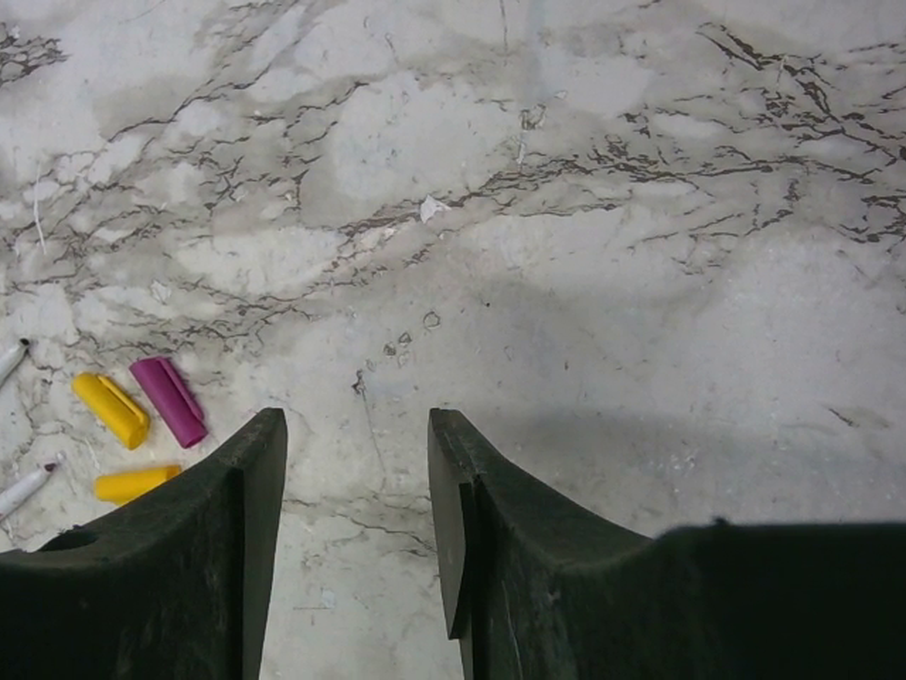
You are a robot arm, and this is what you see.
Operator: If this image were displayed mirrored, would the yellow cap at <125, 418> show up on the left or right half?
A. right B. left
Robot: A. right
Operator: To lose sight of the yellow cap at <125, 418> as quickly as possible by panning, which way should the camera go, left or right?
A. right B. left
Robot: A. right
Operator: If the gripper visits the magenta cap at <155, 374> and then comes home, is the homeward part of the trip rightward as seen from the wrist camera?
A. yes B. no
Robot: A. yes
